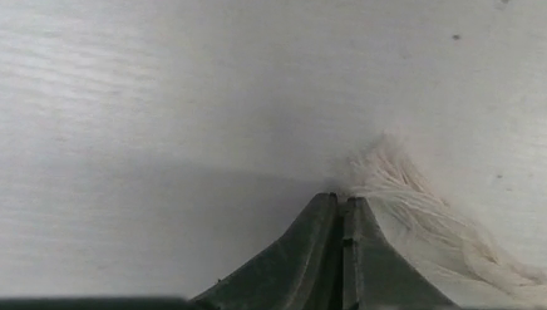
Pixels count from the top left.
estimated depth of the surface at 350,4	13.1 cm
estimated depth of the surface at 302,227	11.4 cm
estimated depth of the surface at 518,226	15.9 cm
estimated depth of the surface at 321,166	14.7 cm
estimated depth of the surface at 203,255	15.5 cm
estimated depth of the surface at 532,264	16.5 cm
